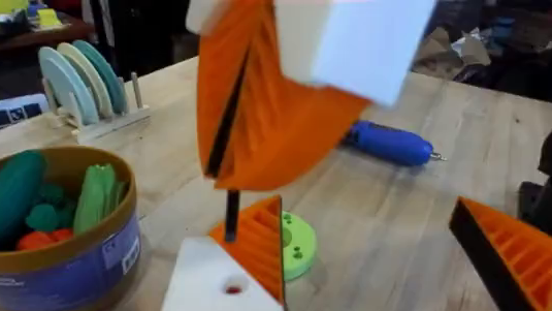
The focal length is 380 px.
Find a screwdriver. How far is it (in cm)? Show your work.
Location: (390, 144)
Endpoints: (391, 162), (400, 130)
Size in the image = √((400 − 391)² + (162 − 130)²) = 33 px
Physical size ≈ 4.7 cm
Depth = focal length × physical size / size in the image = 380 × 4.7 / 33 = 54.1 cm
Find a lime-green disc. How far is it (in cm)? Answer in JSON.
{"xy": [298, 234], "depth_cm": 38.8}
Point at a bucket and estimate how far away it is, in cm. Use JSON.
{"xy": [53, 284], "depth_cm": 26.5}
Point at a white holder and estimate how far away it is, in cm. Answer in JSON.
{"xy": [85, 132], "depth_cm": 54.1}
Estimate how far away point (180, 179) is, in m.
0.49
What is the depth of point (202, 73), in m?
0.14
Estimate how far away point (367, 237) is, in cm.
42.4
